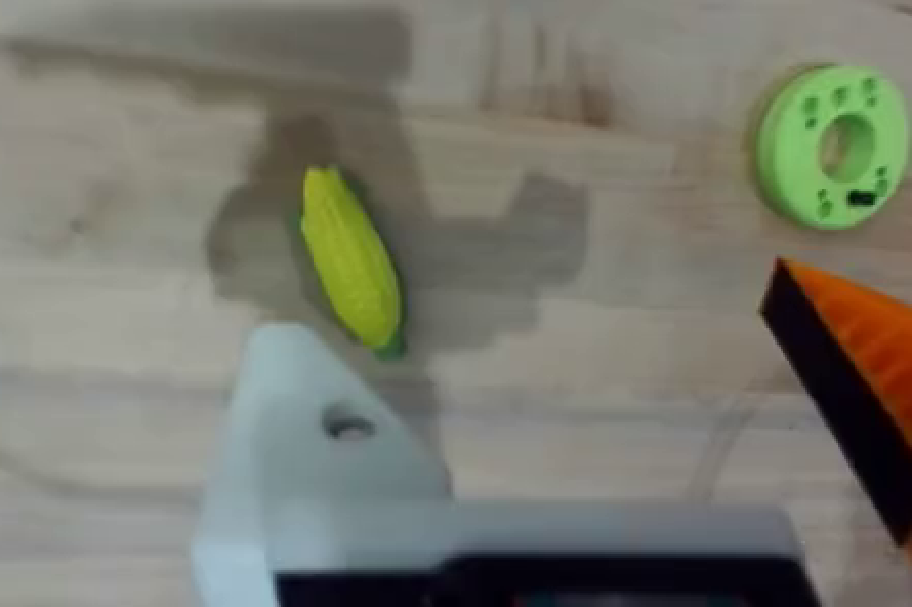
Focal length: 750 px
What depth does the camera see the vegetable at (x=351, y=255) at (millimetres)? Depth: 333 millimetres.
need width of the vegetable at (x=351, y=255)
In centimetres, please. My estimate is 3.6 centimetres.
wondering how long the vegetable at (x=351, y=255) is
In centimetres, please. Somewhere around 9.8 centimetres.
